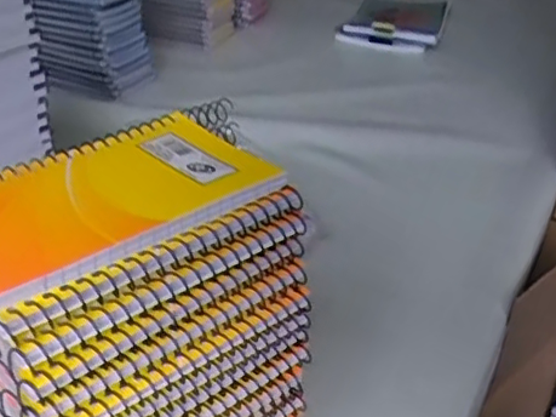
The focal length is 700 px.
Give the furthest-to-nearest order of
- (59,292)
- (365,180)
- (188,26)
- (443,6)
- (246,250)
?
(443,6)
(188,26)
(365,180)
(246,250)
(59,292)

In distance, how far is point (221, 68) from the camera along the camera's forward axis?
116.7cm

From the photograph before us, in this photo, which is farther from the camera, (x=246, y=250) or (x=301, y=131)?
(x=301, y=131)

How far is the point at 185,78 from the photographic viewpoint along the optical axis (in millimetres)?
1158

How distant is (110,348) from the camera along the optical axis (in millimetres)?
250

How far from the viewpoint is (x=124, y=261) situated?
25.1 cm

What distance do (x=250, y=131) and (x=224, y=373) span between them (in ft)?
2.146

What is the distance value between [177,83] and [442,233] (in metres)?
0.530

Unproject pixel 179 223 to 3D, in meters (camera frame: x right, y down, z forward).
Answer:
(-0.037, 0.006, 0.267)

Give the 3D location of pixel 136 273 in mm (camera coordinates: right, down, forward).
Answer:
(-51, 23, 249)

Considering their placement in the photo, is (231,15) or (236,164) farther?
(231,15)

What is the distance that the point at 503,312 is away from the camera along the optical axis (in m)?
0.600

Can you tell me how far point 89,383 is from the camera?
24.9 centimetres

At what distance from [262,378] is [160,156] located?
10.9cm

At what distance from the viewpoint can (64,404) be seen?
244 mm

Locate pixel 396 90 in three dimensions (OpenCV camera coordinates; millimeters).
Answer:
(181, -181, 1083)

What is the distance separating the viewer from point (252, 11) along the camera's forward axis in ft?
4.043

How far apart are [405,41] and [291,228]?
2.959 feet

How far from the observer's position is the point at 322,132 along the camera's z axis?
2.984 ft

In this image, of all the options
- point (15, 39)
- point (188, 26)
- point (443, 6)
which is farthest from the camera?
point (443, 6)

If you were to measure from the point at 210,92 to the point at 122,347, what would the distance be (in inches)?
37.19

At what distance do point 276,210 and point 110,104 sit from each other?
700mm

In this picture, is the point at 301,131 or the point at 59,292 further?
the point at 301,131
